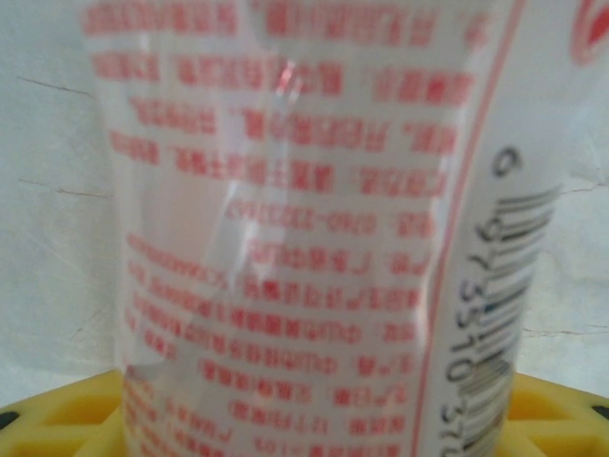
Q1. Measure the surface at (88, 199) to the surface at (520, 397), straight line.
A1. The surface at (520, 397) lies at a distance from the surface at (88, 199) of about 96 mm.

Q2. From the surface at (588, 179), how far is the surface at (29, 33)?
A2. A straight line from the surface at (588, 179) to the surface at (29, 33) would be 121 mm long.

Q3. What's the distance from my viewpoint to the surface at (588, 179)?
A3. The distance from the camera to the surface at (588, 179) is 82 mm.

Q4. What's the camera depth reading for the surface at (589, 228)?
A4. The estimated depth of the surface at (589, 228) from the camera is 86 mm.

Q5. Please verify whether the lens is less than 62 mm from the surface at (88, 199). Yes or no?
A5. no

